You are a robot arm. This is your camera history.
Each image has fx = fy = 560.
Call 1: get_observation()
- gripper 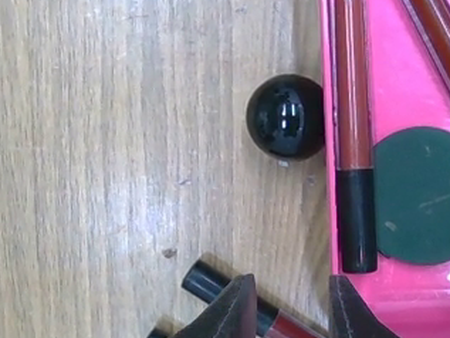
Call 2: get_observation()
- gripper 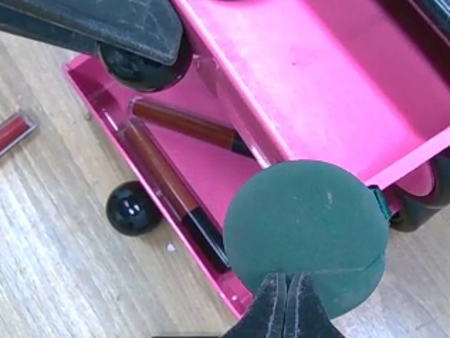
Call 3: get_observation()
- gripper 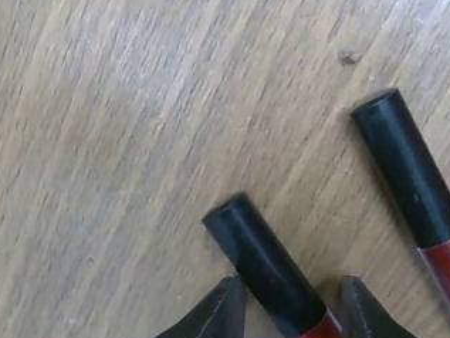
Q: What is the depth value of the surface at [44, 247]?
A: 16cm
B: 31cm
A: A
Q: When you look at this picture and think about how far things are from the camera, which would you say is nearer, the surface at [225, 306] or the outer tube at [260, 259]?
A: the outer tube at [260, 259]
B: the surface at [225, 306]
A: B
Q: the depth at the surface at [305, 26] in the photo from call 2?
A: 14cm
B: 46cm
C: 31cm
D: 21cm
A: D
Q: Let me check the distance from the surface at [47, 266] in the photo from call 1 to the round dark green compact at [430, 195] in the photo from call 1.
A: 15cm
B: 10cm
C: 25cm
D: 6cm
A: A
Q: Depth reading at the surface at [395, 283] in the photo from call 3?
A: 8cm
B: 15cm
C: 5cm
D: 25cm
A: B
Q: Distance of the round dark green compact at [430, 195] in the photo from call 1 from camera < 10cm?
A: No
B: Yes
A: A
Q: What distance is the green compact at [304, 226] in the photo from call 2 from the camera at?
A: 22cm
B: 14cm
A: B
